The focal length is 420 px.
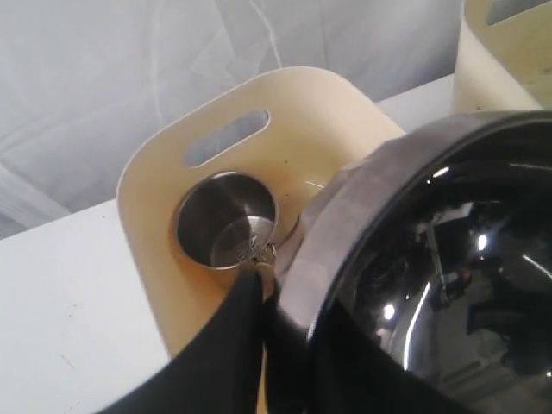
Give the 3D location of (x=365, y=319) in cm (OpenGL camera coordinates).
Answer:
(2.8, -4.1, -13.2)

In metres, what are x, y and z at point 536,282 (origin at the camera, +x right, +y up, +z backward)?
(0.080, -0.029, -0.131)

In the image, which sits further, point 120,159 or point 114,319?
point 120,159

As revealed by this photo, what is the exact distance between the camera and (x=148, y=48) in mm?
408

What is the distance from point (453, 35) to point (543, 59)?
11.3 cm

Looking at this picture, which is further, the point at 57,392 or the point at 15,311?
the point at 15,311

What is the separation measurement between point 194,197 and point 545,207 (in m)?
0.270

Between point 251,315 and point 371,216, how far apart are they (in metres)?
0.033

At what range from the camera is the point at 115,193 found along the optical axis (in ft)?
1.834

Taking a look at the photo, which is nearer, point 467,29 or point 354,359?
point 354,359

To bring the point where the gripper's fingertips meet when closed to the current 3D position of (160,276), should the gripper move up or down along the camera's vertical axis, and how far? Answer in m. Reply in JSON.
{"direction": "down", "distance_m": 0.028}

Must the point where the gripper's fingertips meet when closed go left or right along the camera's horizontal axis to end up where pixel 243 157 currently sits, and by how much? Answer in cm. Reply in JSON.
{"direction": "left", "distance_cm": 2.9}

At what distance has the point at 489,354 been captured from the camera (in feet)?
0.419

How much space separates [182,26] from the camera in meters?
0.400

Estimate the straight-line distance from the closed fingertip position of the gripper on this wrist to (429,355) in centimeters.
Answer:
5.1

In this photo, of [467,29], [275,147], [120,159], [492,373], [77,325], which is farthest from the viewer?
[120,159]

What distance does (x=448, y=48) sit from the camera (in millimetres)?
513

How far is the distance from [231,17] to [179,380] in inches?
15.42

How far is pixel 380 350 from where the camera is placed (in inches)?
3.06

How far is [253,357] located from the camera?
8.7 centimetres

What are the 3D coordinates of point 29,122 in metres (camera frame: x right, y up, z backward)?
(-0.250, 0.067, -0.437)

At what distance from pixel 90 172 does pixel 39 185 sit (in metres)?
0.060

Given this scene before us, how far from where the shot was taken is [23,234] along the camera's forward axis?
18.43 inches

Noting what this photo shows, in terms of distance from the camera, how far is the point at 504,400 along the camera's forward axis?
0.122 meters

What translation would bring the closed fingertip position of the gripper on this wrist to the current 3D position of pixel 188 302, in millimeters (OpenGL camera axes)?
(-64, -50, -185)

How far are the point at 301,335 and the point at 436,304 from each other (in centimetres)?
6.8

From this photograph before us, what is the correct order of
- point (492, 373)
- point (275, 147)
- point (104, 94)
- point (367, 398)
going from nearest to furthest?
point (367, 398)
point (492, 373)
point (275, 147)
point (104, 94)
